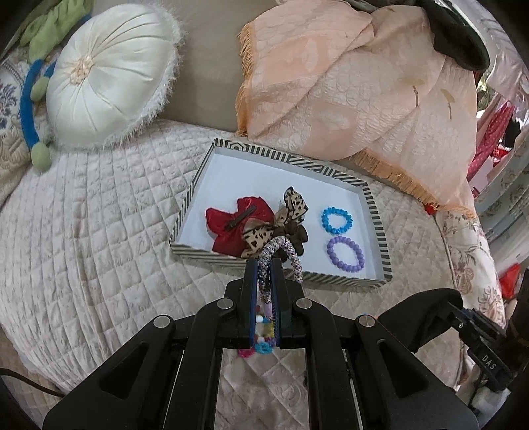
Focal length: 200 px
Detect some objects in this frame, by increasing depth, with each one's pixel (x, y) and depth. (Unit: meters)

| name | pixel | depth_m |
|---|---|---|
| leopard print hair bow | [257, 234] | 0.244 |
| red hair bow | [229, 228] | 0.271 |
| brown flower scrunchie | [296, 233] | 0.272 |
| purple beaded bracelet | [340, 264] | 0.293 |
| blue beaded bracelet | [348, 225] | 0.347 |
| white shallow box | [230, 171] | 0.361 |

